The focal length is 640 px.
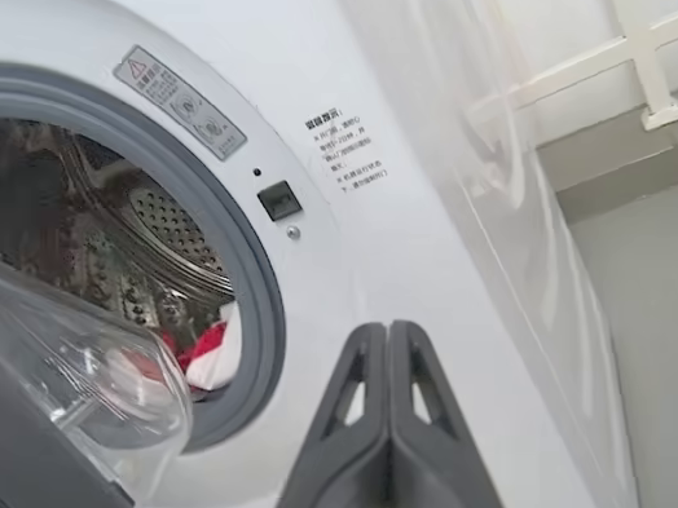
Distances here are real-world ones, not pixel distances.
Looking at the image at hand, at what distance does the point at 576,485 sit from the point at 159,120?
369 mm

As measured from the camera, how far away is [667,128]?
45.04 inches

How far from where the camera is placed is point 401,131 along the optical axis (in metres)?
0.340

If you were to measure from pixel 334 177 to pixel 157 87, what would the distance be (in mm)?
118

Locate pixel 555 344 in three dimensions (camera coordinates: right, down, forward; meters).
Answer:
(0.168, 0.071, 0.487)

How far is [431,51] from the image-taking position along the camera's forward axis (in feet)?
1.449

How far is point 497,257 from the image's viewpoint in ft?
1.356

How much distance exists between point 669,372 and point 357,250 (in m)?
0.547

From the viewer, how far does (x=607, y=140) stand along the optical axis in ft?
4.096

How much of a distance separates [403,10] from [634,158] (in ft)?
2.789

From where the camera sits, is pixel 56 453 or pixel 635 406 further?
pixel 635 406

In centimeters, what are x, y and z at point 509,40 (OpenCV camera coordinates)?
(32.4, -40.8, 123.1)

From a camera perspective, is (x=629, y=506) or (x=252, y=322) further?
(x=629, y=506)

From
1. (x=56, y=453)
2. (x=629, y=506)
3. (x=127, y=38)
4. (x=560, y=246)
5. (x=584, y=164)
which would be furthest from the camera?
(x=584, y=164)

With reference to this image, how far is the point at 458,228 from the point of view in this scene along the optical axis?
36.3 centimetres

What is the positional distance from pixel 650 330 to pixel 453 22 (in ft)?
1.691

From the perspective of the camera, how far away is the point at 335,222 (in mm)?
375

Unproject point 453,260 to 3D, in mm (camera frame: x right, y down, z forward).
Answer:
(66, 4, 367)

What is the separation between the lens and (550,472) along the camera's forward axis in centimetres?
43.1

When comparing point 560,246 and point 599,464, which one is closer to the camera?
point 599,464

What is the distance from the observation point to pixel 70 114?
0.402 meters

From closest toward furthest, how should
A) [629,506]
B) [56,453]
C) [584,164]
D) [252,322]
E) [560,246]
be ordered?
[56,453] < [252,322] < [629,506] < [560,246] < [584,164]

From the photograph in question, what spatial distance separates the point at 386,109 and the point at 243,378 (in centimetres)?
24.4
